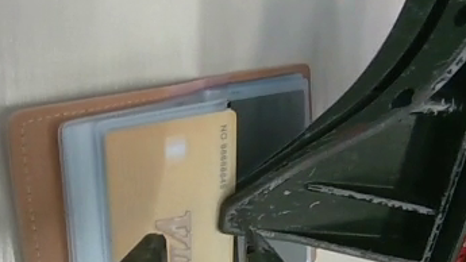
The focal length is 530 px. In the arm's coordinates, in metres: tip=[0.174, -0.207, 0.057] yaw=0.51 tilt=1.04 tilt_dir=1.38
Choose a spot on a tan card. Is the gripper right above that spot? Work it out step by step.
Tan card: pixel (170, 170)
Going straight down, the gripper lands at: (117, 224)
Offset right in the picture ≈ 0.020 m
Offset up in the picture ≈ 0.016 m
Picture right, in the arm's axes = (cos(yaw), sin(yaw)) = (cos(0.51), sin(0.51)) = (0.873, 0.488)
Picture up, in the arm's axes = (-sin(yaw), cos(yaw)) = (-0.488, 0.873)
Move = offset right * picture right + offset up * picture up = 0.020 * (0.873, 0.488) + 0.016 * (-0.488, 0.873) = (0.010, 0.024) m
New position = tip + move = (0.174, -0.207) + (0.010, 0.024) = (0.184, -0.183) m
Length of the move = sqrt(0.010^2 + 0.024^2) = 0.026 m
Lined up (within 0.02 m)? 0.026 >= 0.02, so no
